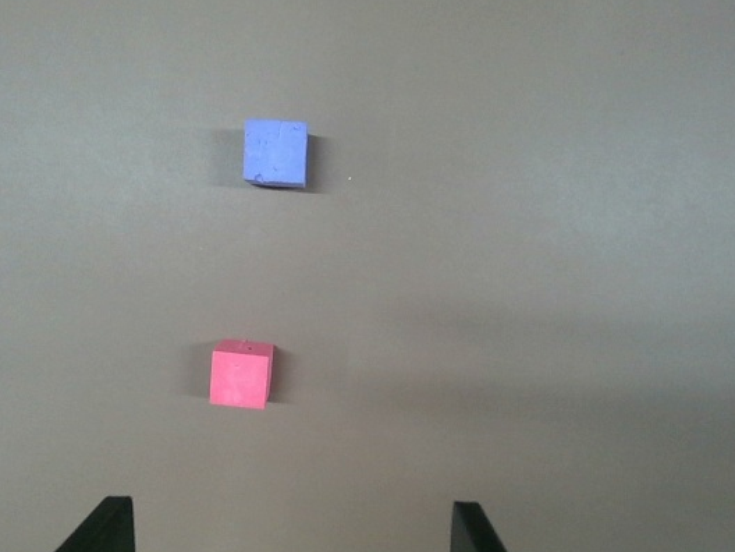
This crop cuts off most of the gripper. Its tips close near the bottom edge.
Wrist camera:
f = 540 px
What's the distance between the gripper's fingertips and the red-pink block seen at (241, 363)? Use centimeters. ~41.9 cm.
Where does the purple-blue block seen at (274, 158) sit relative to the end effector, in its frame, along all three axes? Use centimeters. Left: 4.3 cm, up: 19.8 cm and forward: 39.1 cm.
